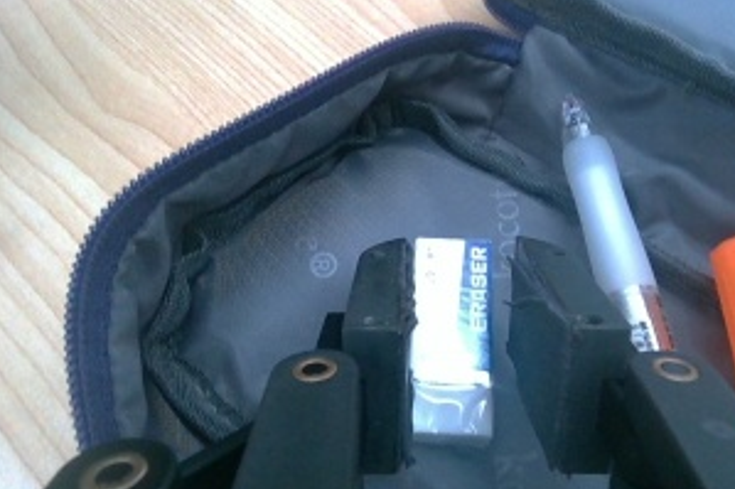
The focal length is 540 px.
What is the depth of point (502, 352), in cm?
10.2
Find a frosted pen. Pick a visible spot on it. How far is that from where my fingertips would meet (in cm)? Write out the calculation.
Where the fingertips would meet: pixel (459, 283), depth: about 11.2 cm
Frosted pen: pixel (623, 271), depth: about 11.3 cm
Forward = object depth - fingertip depth = 11.3 - 11.2 = 0.1 cm
Right of the fingertips: about 3.5 cm
Down from the fingertips: about -0.2 cm
Total distance = sqrt(forward^2 + right^2 + down^2) = sqrt(0.1^2 + 3.5^2 + (-0.2)^2) = 3.5 cm
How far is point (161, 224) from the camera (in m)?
0.106
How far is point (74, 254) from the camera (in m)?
0.146
